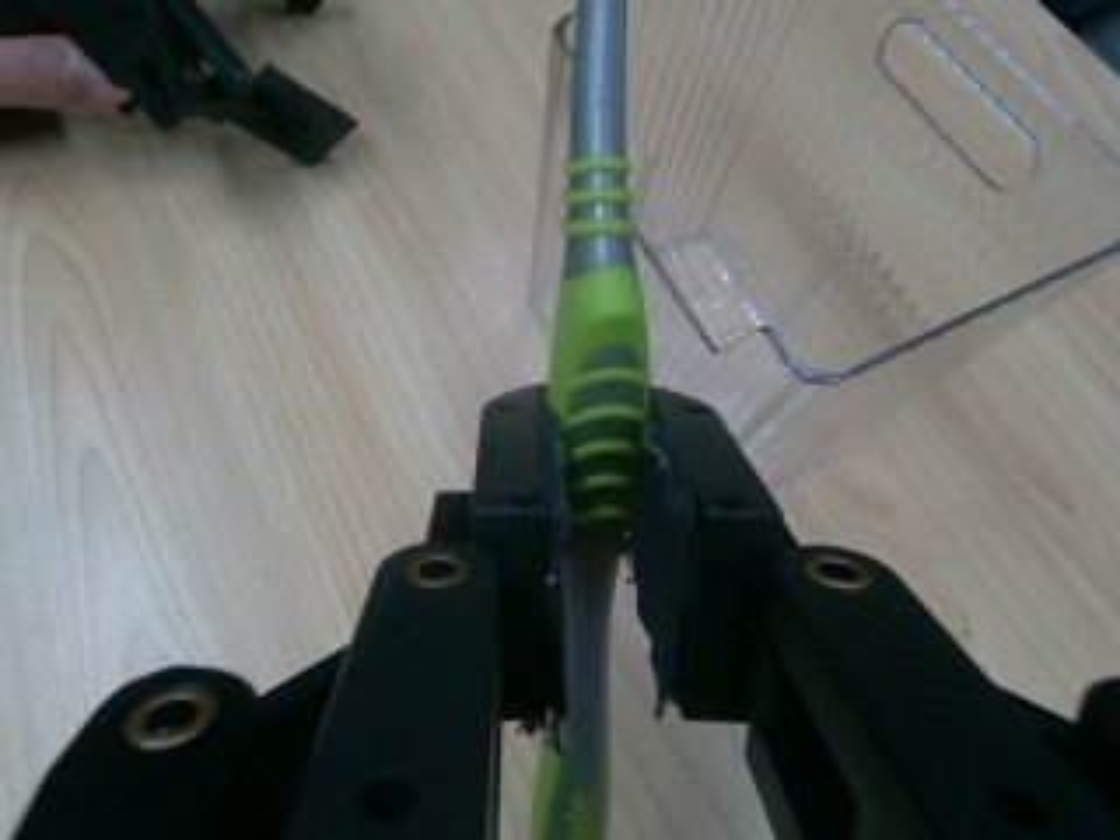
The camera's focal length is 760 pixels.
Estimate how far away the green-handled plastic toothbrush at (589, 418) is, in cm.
9.7
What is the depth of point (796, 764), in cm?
7.1
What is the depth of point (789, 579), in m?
0.072
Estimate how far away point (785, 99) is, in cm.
23.2
